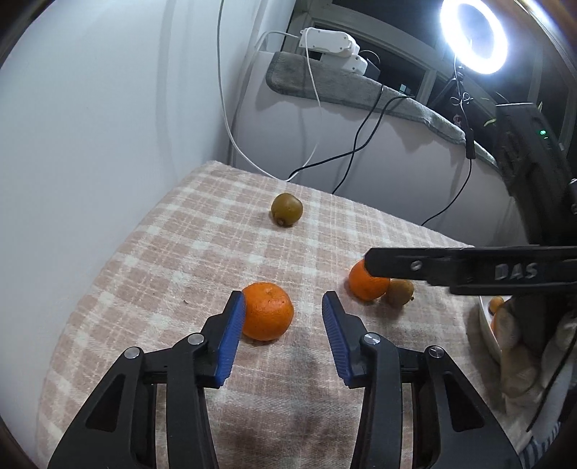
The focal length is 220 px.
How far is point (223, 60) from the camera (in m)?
0.230
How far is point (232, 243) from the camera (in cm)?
19.6
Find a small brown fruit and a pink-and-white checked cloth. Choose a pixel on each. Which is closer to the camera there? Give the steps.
Small brown fruit: pixel (287, 207), depth ≈ 22.2 cm
Pink-and-white checked cloth: pixel (283, 409), depth ≈ 10.2 cm
Comparison: 10.2 < 22.2
Closer: pink-and-white checked cloth
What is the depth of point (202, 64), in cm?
18.8
